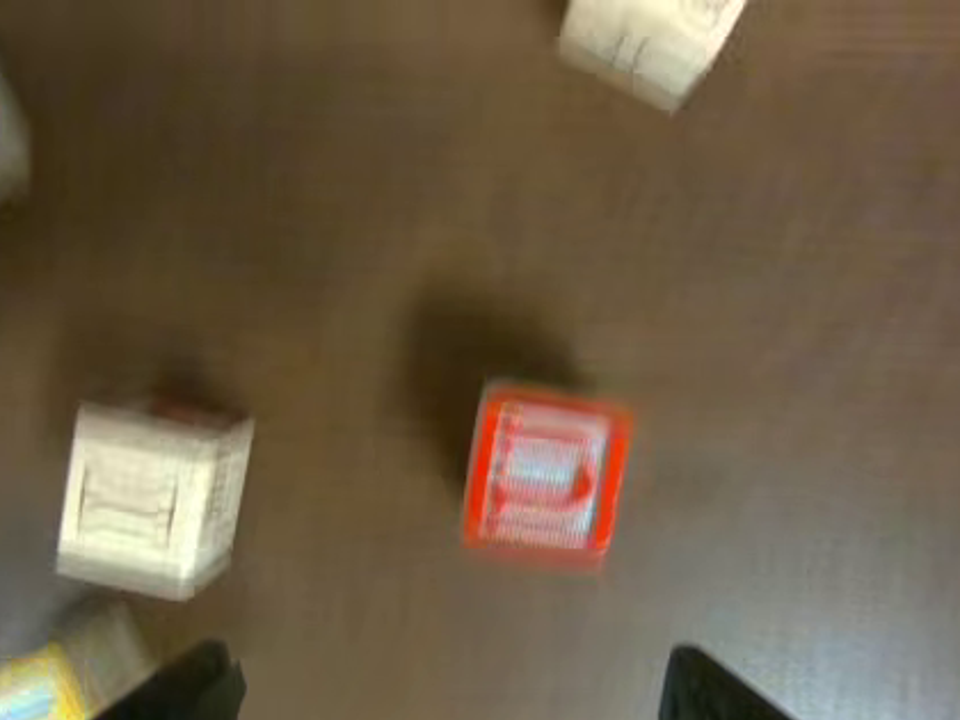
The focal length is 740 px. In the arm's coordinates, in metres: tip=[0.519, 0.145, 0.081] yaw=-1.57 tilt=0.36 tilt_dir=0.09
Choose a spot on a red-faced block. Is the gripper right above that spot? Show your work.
Red-faced block: pixel (542, 472)
Spot straight below the gripper: (457, 524)
Error right in the image ≈ 0.018 m
Error up in the image ≈ 0.018 m
Image right, in the arm's axes = (cos(yaw), sin(yaw)) = (cos(-1.57), sin(-1.57)) = (0.001, -1.000)
Image up, in the arm's axes = (-sin(yaw), cos(yaw)) = (1.000, 0.001)
Move = error right · image right + error up · image up = 0.018 · (0.001, -1.000) + 0.018 · (1.000, 0.001) = (0.018, -0.018) m
Goal = tip + move = (0.519, 0.145) + (0.018, -0.018) = (0.537, 0.127) m
Distance to move = √(0.018² + (-0.018)²) = 0.025 m
Lined up (within 0.02 m)? 0.025 ≥ 0.02, so no
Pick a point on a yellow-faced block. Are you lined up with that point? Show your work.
Yellow-faced block: pixel (28, 709)
Spot straight below the gripper: (457, 524)
Error right in the image ≈ -0.093 m
Error up in the image ≈ -0.037 m
Image right, in the arm's axes = (cos(yaw), sin(yaw)) = (cos(-1.57), sin(-1.57)) = (0.001, -1.000)
Image up, in the arm's axes = (-sin(yaw), cos(yaw)) = (1.000, 0.001)
Move = error right · image right + error up · image up = -0.093 · (0.001, -1.000) + (-0.037) · (1.000, 0.001) = (-0.037, 0.093) m
Goal = tip + move = (0.519, 0.145) + (-0.037, 0.093) = (0.482, 0.238) m
Distance to move = √((-0.037)² + 0.093²) = 0.100 m
Lined up (within 0.02 m)? 0.100 ≥ 0.02, so no
